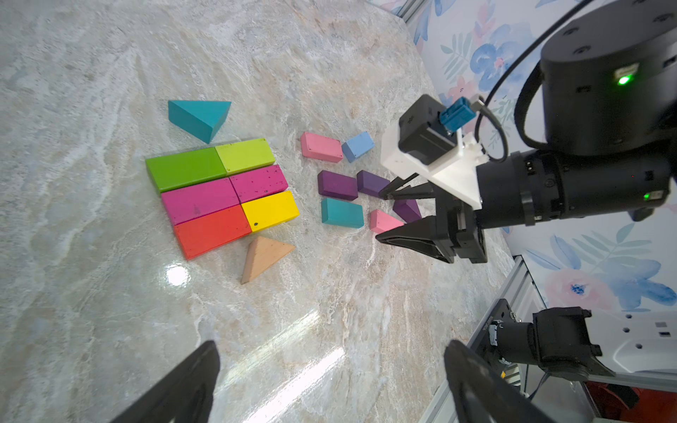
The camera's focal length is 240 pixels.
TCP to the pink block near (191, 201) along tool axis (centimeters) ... 13.6
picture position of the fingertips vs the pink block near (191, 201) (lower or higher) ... lower
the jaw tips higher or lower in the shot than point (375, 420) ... higher
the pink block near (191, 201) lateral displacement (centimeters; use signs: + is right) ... -12.9
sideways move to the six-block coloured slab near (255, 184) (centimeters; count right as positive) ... -8.5
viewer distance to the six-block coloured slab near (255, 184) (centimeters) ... 25.6
